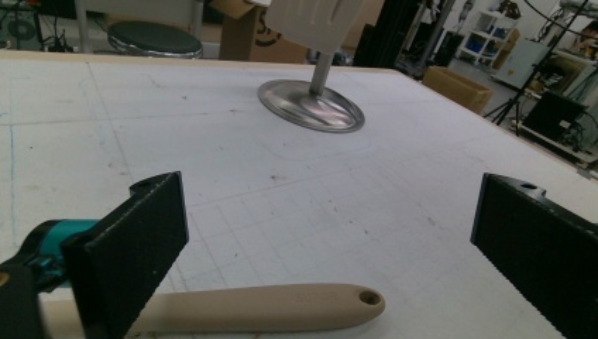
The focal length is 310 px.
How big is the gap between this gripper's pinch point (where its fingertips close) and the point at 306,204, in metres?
0.138

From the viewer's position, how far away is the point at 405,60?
11.334 feet

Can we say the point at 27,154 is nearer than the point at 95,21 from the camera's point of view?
Yes

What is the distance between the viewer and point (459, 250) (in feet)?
0.829

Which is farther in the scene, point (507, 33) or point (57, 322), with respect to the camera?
point (507, 33)

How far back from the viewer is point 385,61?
2.395m

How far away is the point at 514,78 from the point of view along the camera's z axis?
349.6 centimetres

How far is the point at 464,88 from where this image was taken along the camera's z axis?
1986mm

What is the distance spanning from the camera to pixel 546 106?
2509mm

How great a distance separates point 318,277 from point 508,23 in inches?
176.89

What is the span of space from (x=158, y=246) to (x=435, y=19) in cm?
377.7

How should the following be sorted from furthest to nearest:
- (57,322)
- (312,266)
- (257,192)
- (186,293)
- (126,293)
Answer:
(257,192) > (312,266) > (186,293) > (57,322) > (126,293)

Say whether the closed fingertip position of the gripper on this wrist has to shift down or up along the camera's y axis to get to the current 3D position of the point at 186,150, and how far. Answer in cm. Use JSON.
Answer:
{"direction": "up", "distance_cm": 2.4}

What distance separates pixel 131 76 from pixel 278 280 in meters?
0.295

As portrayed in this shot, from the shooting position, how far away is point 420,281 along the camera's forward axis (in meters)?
0.215

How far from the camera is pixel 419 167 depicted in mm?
353

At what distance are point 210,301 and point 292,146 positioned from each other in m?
0.194

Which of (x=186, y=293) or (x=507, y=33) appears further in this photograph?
(x=507, y=33)

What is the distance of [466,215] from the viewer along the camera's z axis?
0.983 ft

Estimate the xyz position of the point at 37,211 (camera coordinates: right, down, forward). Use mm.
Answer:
(-156, 25, 180)

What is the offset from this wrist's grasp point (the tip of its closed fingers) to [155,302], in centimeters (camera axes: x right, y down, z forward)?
(-7.6, 5.4, 2.8)

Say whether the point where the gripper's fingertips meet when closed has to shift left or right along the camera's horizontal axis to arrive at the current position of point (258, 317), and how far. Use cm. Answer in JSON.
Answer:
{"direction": "left", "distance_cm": 3.0}

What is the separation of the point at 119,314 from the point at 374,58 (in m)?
2.526

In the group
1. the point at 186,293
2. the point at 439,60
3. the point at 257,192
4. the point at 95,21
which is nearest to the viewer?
the point at 186,293

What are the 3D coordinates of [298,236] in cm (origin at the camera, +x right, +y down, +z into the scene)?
(-0.1, 4.8, 21.9)

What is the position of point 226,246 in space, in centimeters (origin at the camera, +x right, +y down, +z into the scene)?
(-4.7, 4.9, 19.7)

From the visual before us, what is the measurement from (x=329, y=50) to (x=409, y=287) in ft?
0.935
